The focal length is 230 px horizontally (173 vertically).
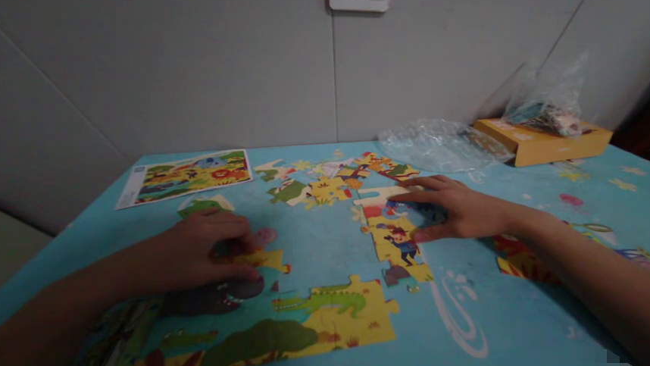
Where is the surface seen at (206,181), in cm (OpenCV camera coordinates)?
(-18.8, -0.7, 41.5)

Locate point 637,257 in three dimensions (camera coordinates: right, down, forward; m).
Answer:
(0.373, 0.120, 0.249)

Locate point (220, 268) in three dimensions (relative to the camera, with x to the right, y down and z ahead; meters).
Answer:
(-0.098, 0.107, 0.262)

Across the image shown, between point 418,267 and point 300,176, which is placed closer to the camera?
point 418,267

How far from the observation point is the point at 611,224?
0.28 meters

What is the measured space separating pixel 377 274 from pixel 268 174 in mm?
263

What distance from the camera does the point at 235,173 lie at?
1.401ft

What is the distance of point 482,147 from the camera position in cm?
39.4

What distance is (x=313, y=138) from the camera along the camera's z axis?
489mm

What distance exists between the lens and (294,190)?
0.38 metres

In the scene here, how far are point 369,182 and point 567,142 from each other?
15.21 inches

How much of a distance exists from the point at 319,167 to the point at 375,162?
103 mm

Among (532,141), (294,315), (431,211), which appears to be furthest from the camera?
(532,141)

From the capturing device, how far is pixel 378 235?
12.03 inches

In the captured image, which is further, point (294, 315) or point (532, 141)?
point (532, 141)

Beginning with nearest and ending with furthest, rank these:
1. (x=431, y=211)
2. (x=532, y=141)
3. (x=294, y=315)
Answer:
1. (x=294, y=315)
2. (x=431, y=211)
3. (x=532, y=141)

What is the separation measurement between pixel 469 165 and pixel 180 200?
1.545 feet

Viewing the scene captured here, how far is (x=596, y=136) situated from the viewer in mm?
365

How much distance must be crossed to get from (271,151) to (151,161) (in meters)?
0.21

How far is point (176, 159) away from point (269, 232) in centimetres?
30.1

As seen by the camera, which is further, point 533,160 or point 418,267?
point 533,160

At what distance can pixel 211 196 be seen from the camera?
0.39 metres

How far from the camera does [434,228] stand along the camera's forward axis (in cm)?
27.5
